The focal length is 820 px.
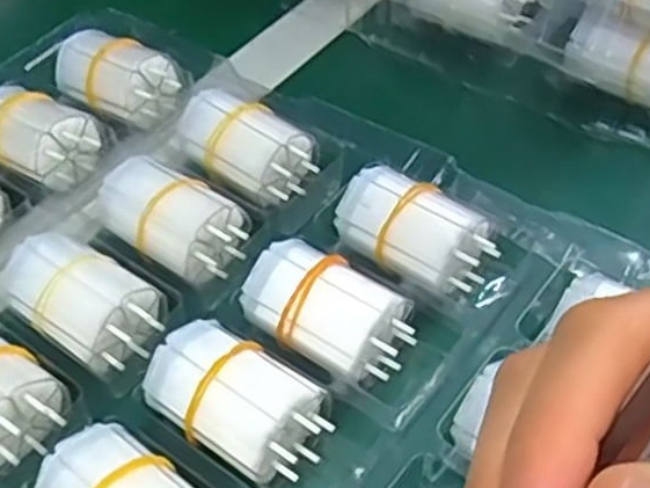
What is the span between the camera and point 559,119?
1.329 ft

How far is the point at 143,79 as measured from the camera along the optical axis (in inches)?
15.93

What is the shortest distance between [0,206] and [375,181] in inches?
6.74

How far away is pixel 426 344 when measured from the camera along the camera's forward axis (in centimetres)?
32.6

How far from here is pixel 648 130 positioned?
39.2cm

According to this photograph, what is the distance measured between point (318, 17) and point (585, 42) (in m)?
0.15

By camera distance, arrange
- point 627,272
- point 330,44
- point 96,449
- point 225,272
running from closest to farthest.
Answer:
1. point 96,449
2. point 627,272
3. point 225,272
4. point 330,44

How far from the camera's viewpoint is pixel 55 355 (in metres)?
0.32

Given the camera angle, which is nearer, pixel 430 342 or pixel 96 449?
pixel 96 449

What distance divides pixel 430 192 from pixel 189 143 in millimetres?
118

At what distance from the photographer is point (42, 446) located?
0.999ft

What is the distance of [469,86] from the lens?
1.411ft

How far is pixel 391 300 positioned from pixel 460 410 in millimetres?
55

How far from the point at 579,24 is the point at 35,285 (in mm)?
273

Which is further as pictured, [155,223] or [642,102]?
[642,102]

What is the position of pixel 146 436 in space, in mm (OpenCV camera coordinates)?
(-62, 67, 286)

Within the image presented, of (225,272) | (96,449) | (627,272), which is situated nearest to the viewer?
(96,449)

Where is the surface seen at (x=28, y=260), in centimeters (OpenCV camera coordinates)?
(-11.8, 0.7, 33.3)

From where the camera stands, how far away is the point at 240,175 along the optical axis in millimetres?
369

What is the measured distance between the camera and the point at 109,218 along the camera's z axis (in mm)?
358

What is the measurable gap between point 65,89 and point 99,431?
21.3 centimetres

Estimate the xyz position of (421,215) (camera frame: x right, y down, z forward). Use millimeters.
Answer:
(38, -11, 326)

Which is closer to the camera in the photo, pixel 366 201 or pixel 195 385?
pixel 195 385
